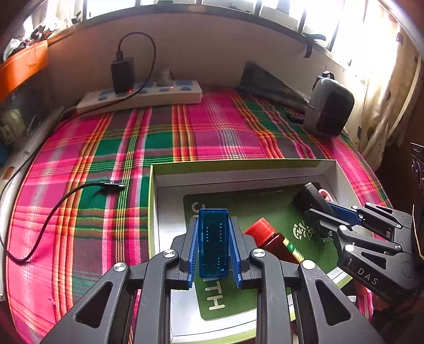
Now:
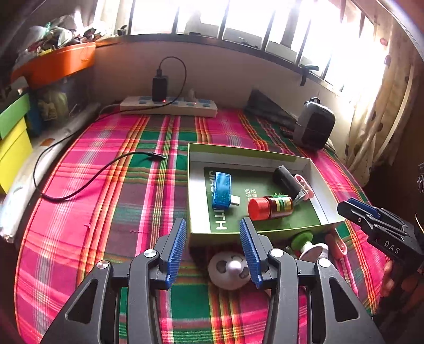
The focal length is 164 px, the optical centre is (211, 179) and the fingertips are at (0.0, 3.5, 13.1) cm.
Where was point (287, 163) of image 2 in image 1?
[308, 169]
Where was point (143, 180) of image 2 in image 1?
[97, 232]
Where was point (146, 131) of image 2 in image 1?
[104, 141]
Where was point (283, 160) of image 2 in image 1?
[303, 166]
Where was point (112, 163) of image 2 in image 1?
[60, 203]
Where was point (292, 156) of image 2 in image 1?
[315, 160]
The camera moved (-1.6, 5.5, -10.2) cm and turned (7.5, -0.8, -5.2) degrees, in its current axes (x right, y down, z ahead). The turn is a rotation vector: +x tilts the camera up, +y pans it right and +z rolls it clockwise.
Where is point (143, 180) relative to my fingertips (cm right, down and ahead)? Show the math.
In image 1: (97, 232)
Lens distortion: too large to triangulate
Depth by eye ≈ 21.9 cm
Right of the camera ≈ -9.7 cm
Down from the camera ≈ 0.1 cm
Offset = (right, down, depth) - fingertips = (-9.7, 0.1, 21.9) - (0.0, 3.5, 13.1) = (-9.7, -3.4, 8.8) cm
Would the fingertips close on that exact spot? no
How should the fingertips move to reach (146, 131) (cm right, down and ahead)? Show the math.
In image 1: (104, 141)
Lens distortion: too large to triangulate
Depth by eye ≈ 31.1 cm
Right of the camera ≈ -13.6 cm
Down from the camera ≈ -10.0 cm
Offset = (right, down, depth) - fingertips = (-13.6, -10.0, 31.1) - (0.0, 3.5, 13.1) = (-13.6, -13.5, 18.0) cm
Would the fingertips close on that exact spot? no
